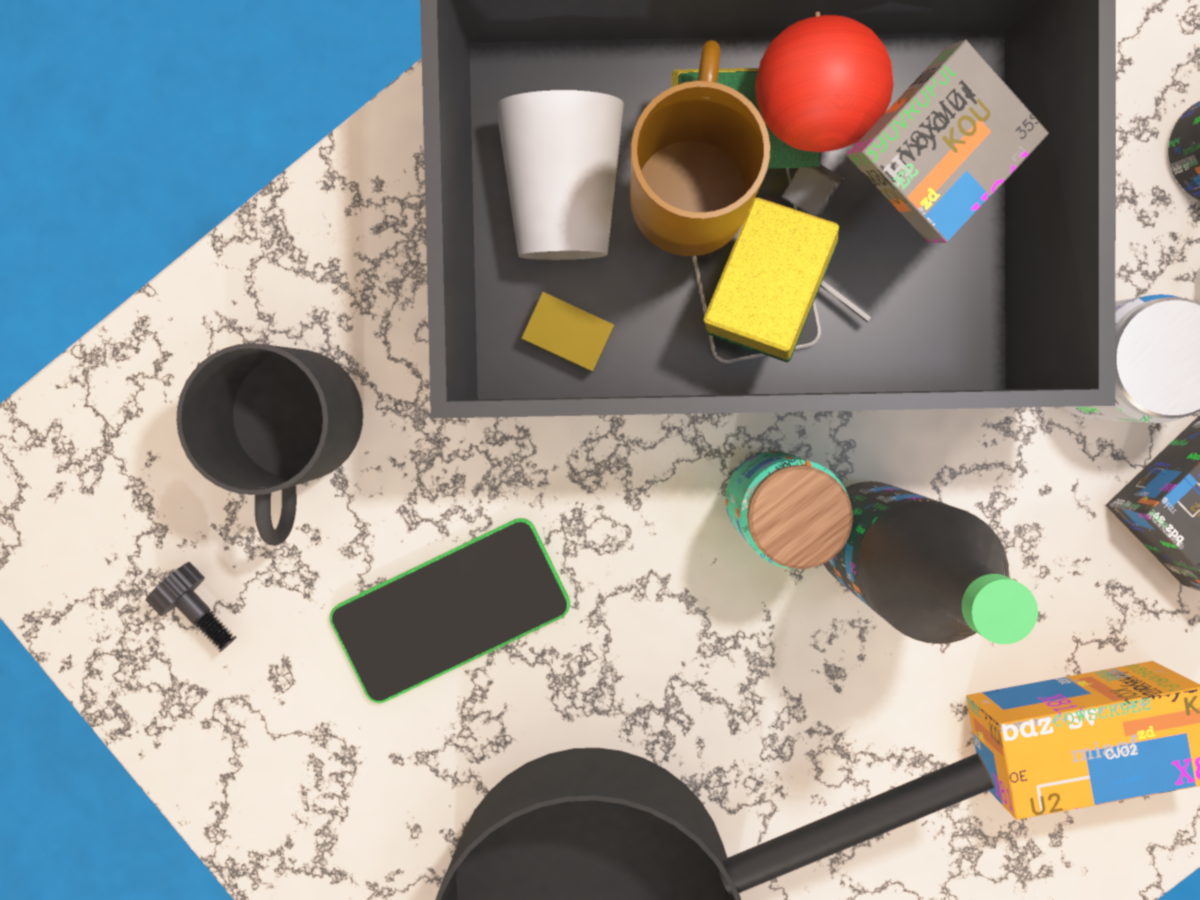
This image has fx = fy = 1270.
<question>What depth would a depth sensor at the camera report for the mug at (697, 163)? Use a full sentence.</question>
<answer>The depth of the mug at (697, 163) is 77.9 centimeters.</answer>
<question>What distance is there between the block at (568, 331) and the box at (1089, 738)? Use a full sentence.</question>
<answer>The distance of the block at (568, 331) from the box at (1089, 738) is about 42.4 centimeters.</answer>
<question>Ranking the surface at (59, 316) and the box at (1089, 738) by distance from the camera, which comes out farther? Use a full sentence.</question>
<answer>In terms of distance to the camera, between the surface at (59, 316) and the box at (1089, 738) the larger belongs to the surface at (59, 316).</answer>
<question>Distance of the block at (568, 331) from the lens? Use a full sentence.</question>
<answer>Relative to the camera, the block at (568, 331) sits at a depth of 84.8 centimeters.</answer>
<question>Estimate how far the cup at (561, 170) lies from the mug at (697, 163) in the physical scene. Use a full sentence.</question>
<answer>Taking depth into account, the mug at (697, 163) and the cup at (561, 170) are 8.4 centimeters apart.</answer>
<question>What depth would a depth sensor at the camera report for the cup at (561, 170)? Use a full sentence.</question>
<answer>The cup at (561, 170) has a depth from the camera of 79.1 centimeters.</answer>
<question>How much further from the camera does the surface at (398, 596) appear to be than the surface at (937, 533)? Use a full sentence.</question>
<answer>Behind the surface at (937, 533), at a greater camera distance, sits the surface at (398, 596), by 20.9 centimeters.</answer>
<question>need distance the surface at (59, 316) to the surface at (297, 51)
Use a full sentence.</question>
<answer>The straight-line distance between the surface at (59, 316) and the surface at (297, 51) is 43.8 centimeters.</answer>
